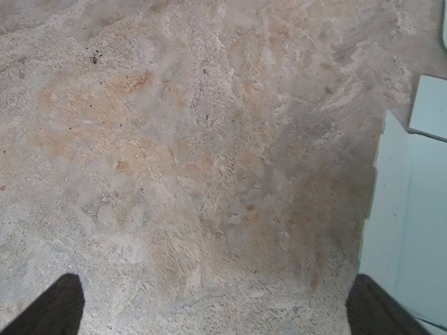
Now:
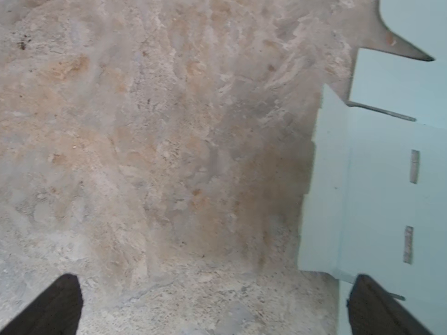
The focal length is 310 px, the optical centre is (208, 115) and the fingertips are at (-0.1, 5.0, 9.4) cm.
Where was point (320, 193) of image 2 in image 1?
[380, 220]
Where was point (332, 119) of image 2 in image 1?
[393, 146]
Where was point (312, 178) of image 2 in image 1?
[372, 204]
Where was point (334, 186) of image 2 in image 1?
[394, 213]
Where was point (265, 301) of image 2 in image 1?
[317, 324]
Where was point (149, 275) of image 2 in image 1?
[202, 285]
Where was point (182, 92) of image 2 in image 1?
[239, 110]
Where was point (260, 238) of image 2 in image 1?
[313, 260]
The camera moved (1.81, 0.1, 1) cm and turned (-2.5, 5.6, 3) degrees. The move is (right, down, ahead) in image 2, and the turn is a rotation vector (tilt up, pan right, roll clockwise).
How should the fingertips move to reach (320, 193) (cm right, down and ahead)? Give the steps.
Same point in image 1: (380, 220)
Lens distortion: small
Without the rotation = (380, 220) rotated by (2.5, -5.6, -3) degrees = (345, 193)
Shift in x = 345 - 320 = 25 px
Pixels from centre = 345 - 208 = 137 px
Depth = (focal length × move right - pixels from centre × move ahead) / shift = (310 × 1.81 - 137 × 1) / 25 = (561.1 - 137) / 25 = 424.1 / 25 = 17.0 cm
Right of the camera ≈ 6.2 cm
Down from the camera ≈ 4.0 cm
From the fingertips = (right, down, depth) - fingertips = (6.2, 4.0, 17.0) - (-0.1, 5.0, 9.4) = (6.3, -1.0, 7.6) cm
Would the fingertips close on that exact spot? no
